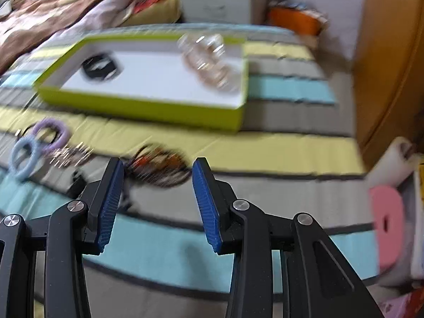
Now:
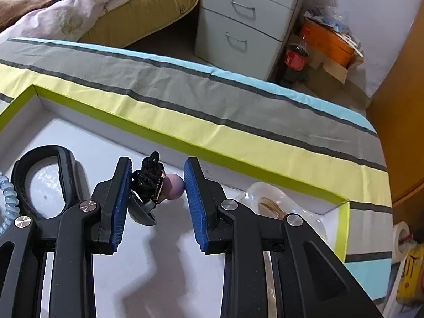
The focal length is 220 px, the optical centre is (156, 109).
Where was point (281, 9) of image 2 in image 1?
[242, 2]
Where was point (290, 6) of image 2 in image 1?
out of view
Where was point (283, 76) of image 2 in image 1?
hidden
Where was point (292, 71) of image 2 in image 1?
hidden
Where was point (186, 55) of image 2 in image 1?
hidden
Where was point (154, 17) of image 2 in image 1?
hidden
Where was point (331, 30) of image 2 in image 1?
[295, 9]
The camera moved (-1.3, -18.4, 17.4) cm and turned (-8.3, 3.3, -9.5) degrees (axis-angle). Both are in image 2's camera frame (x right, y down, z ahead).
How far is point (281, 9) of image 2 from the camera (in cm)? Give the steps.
Match in image 1: (242, 2)
Lens distortion: too large to triangulate
Depth by eye ≈ 63.2 cm
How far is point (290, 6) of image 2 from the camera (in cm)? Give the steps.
Match in image 1: out of view, so can't triangulate
Depth by eye ≈ 59.9 cm
